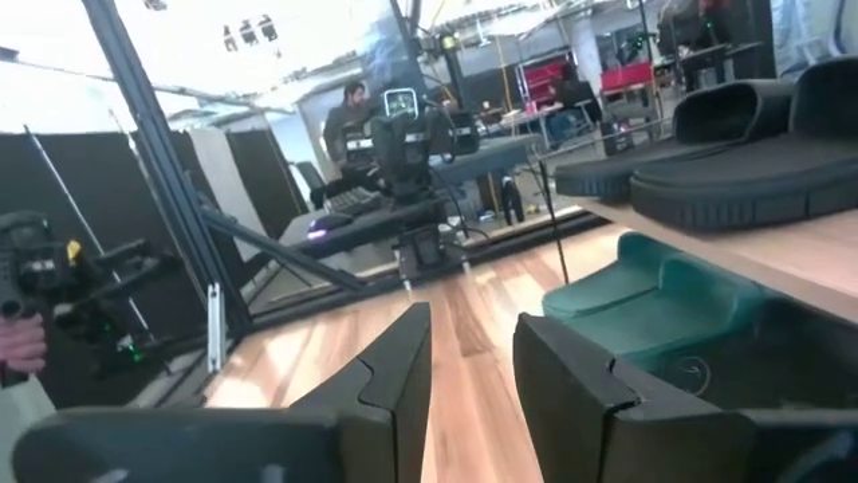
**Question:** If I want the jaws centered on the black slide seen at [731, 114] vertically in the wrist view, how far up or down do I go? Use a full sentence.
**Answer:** The up/down move of the end effector in its own frame that lines it up with the black slide seen at [731, 114] is 3.1 centimeters up.

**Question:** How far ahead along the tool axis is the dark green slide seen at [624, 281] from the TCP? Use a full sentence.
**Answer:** Measured along the approach axis, the fingertips are short of the dark green slide seen at [624, 281] by 34.4 centimeters.

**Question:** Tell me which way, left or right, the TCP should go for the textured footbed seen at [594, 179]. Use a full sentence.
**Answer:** Aligning the TCP with the textured footbed seen at [594, 179] requires a shift to the right.

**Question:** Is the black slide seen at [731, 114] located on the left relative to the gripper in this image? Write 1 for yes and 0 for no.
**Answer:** 0

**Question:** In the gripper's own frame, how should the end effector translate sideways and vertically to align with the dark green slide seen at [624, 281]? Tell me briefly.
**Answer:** Move 20.5 centimeters right and 15.3 centimeters down.

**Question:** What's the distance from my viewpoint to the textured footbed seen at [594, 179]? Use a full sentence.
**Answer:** The depth of the textured footbed seen at [594, 179] is 35.0 centimeters.

